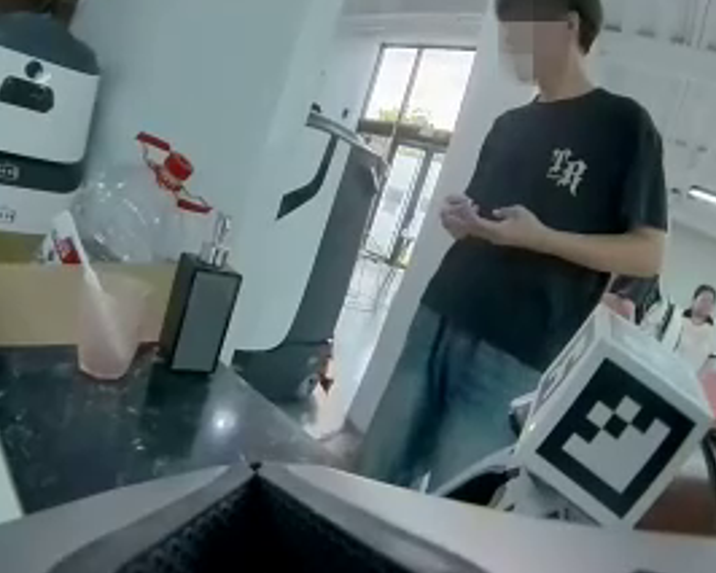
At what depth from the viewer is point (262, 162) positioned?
2.637 ft

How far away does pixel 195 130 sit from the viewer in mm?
909

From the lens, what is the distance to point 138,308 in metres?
0.377

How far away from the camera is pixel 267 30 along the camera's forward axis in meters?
0.794

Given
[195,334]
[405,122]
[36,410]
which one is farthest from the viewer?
[405,122]

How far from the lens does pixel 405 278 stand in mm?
1582

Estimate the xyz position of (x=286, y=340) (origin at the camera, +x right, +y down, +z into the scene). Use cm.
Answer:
(-25.4, 19.8, 146.0)

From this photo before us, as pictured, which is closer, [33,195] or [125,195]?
[125,195]

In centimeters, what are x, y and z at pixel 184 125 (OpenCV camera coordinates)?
(-43.7, -42.6, 93.7)

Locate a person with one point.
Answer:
(534,230)

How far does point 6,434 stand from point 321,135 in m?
1.234

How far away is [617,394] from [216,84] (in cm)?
99.6

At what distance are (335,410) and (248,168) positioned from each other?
4.062 ft

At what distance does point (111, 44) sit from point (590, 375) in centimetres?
178.4

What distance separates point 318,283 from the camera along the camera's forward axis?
1505mm

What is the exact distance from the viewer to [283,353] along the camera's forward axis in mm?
1469

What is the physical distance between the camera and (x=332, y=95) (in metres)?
6.820

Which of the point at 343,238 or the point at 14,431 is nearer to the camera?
the point at 14,431
